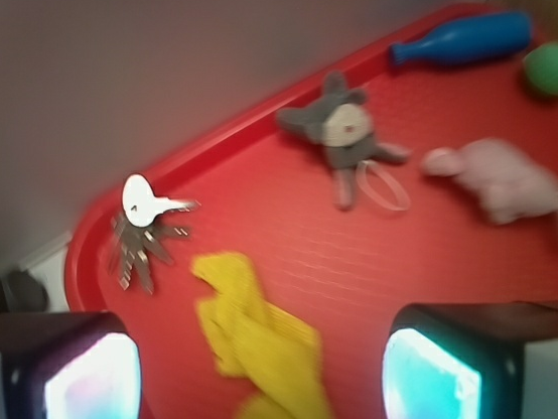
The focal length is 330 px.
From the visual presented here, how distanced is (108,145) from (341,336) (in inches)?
8.09

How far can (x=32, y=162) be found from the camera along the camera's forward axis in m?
0.200

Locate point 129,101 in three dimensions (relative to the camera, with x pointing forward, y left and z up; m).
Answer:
(0.203, 0.094, 0.069)

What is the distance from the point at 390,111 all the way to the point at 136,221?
215 mm

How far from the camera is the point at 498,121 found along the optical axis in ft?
0.834

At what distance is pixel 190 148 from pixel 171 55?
77 millimetres

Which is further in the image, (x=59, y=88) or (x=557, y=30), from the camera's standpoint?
(x=557, y=30)

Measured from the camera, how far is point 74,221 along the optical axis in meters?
0.263

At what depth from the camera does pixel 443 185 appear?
243 millimetres

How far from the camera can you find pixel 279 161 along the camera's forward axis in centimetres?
25.9

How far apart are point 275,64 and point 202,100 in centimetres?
5.8

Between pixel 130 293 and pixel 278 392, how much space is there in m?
0.128

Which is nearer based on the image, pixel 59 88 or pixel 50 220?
pixel 59 88

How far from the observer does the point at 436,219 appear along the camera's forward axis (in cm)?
23.7

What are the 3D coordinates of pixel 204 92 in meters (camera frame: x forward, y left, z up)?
(0.228, 0.051, 0.082)

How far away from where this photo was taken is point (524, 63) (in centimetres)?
26.1

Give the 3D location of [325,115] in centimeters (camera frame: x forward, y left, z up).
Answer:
(23.1, -3.2, 6.4)

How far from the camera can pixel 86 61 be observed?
0.554 ft

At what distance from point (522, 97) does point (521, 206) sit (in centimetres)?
10.9

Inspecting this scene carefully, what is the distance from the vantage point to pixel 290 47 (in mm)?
233
